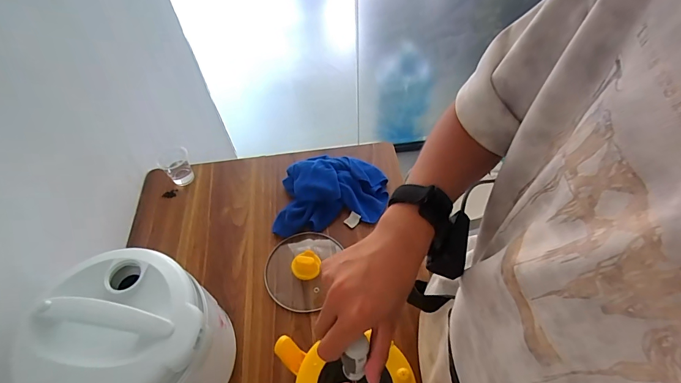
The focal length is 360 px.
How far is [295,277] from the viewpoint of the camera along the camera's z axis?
0.658 metres

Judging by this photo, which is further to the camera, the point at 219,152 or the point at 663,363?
the point at 219,152

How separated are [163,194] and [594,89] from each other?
83.8 centimetres

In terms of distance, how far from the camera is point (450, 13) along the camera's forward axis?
4.286 feet

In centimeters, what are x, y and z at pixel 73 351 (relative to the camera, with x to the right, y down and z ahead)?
(-29.8, 17.8, 38.3)

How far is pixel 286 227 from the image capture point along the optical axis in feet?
2.368

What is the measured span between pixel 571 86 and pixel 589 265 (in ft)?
0.448

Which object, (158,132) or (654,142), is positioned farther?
(158,132)

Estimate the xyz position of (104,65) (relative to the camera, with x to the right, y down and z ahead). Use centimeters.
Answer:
(-89.5, -47.3, 131.6)

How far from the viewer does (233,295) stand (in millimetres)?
657

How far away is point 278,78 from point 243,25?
315mm

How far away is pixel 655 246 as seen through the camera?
180mm

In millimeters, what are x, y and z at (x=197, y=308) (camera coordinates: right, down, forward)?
(-182, 147, 440)

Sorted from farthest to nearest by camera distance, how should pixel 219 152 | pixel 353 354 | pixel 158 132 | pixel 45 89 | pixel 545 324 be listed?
pixel 219 152 → pixel 158 132 → pixel 45 89 → pixel 353 354 → pixel 545 324

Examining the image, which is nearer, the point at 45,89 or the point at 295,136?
the point at 45,89

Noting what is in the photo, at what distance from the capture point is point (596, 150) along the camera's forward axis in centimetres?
22.7

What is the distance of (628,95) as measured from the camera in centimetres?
21.3

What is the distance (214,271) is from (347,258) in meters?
0.446

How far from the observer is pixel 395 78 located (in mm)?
1606

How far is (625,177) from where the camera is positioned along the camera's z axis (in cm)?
20.7

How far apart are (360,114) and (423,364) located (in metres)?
1.274

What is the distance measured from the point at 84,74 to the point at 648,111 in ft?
5.389

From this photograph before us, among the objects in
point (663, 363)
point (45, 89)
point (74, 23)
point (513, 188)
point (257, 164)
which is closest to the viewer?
point (663, 363)
